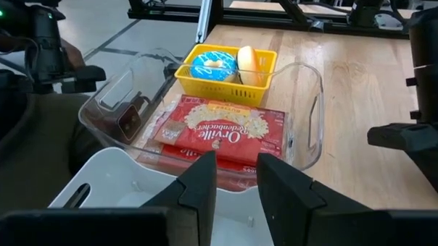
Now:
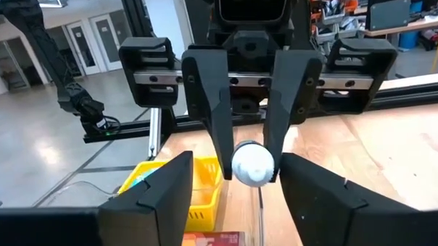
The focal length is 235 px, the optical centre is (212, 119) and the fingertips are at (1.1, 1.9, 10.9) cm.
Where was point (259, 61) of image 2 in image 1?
out of view
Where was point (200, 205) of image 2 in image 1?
[254, 85]
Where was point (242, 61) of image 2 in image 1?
out of view
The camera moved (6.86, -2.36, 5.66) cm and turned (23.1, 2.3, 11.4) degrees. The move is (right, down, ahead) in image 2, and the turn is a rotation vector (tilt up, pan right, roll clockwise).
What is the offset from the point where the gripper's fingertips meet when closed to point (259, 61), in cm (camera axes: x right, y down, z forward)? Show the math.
In image 1: out of view, so can't triangulate
Depth ~ 16.4 cm
Right of the camera = (x - centre x) * depth / focal length = (259 - 212) * 16.4 / 235 = 3.3 cm
Down from the camera = (y - centre y) * depth / focal length = (61 - 119) * 16.4 / 235 = -4.0 cm
Offset = (right, down, depth) - fingertips = (3.3, -4.0, 16.4) - (1.1, 1.9, 10.9) = (2.2, -5.9, 5.5) cm
Between the fingers? no
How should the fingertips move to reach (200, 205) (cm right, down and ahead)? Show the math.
In image 1: (254, 85)
Lens distortion: small
Without the rotation = (254, 85) rotated by (-23.1, -2.3, -11.4) degrees = (247, 174)
Disparity in x = 247 - 200 = 47 px
Pixels from centre = 247 - 212 = 35 px
Depth = (focal length * move right - pixels from centre * move ahead) / disparity = (235 * 6.86 - 35 * 5.66) / 47 = (1612.1 - 198.1) / 47 = 1414 / 47 = 30.1 cm
Right of the camera = (x - centre x) * depth / focal length = (200 - 212) * 30.1 / 235 = -1.5 cm
Down from the camera = (y - centre y) * depth / focal length = (205 - 119) * 30.1 / 235 = 11.0 cm
Offset = (right, down, depth) - fingertips = (-1.5, 11.0, 30.1) - (1.1, 1.9, 10.9) = (-2.6, 9.1, 19.2) cm
Between the fingers? no
